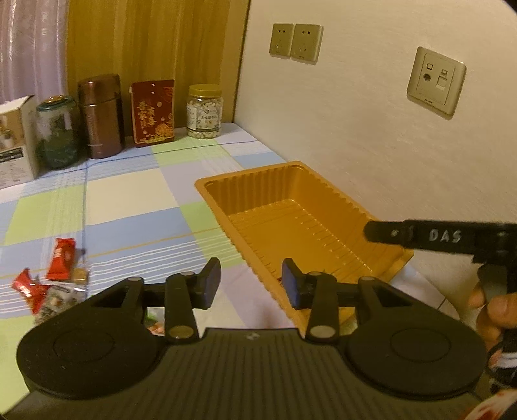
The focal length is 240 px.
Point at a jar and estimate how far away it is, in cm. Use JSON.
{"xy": [205, 101], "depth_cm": 57.0}
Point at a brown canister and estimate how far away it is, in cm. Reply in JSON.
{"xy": [99, 101], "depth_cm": 42.5}
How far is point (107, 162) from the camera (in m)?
0.487
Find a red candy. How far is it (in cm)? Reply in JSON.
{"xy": [60, 270], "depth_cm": 23.7}
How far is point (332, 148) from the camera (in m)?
0.453
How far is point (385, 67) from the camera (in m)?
0.304
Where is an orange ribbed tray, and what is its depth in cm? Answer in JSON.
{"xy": [277, 212], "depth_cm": 41.7}
